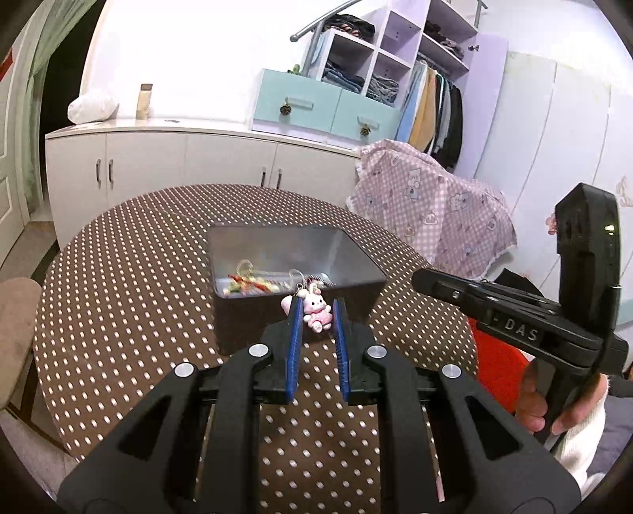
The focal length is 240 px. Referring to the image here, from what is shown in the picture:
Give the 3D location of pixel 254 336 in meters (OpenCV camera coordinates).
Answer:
(-0.046, 0.067, 0.166)

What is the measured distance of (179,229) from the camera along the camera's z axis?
29.6 cm

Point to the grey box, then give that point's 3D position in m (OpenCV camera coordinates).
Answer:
(358,257), at (0.040, 0.013, 0.242)

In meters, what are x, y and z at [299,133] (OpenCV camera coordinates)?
(-0.084, -0.508, 1.037)

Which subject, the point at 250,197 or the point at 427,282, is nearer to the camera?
the point at 427,282

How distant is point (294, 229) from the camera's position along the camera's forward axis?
0.241m

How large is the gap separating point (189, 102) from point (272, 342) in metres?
1.438

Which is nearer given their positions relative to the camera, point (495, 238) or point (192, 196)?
point (192, 196)

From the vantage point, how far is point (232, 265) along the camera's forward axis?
233 millimetres

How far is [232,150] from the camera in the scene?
2.900 ft

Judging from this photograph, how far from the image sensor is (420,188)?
860 millimetres

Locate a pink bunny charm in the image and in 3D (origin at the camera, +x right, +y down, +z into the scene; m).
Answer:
(316, 310), at (-0.001, 0.036, 0.129)

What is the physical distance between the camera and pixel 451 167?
4.281ft

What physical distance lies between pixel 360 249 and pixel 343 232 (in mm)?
34

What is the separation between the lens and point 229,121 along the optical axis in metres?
1.194

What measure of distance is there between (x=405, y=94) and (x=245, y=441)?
1421 mm

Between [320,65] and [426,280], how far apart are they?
111.8 centimetres

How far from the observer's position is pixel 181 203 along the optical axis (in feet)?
1.183

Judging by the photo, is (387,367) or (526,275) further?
(526,275)
